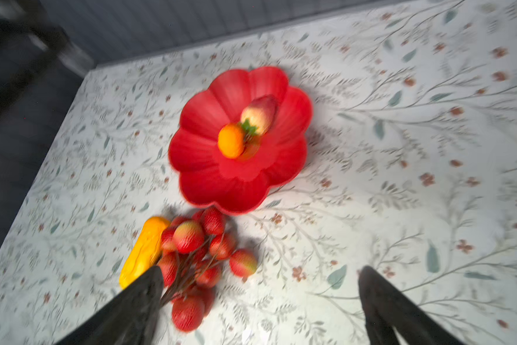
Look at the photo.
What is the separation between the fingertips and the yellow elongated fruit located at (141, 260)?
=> 0.294 m
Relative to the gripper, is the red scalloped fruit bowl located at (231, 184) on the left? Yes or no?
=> yes
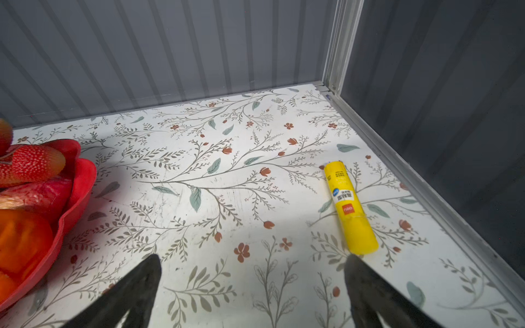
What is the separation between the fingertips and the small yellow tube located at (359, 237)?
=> 0.127 m
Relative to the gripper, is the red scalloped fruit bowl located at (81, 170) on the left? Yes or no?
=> yes
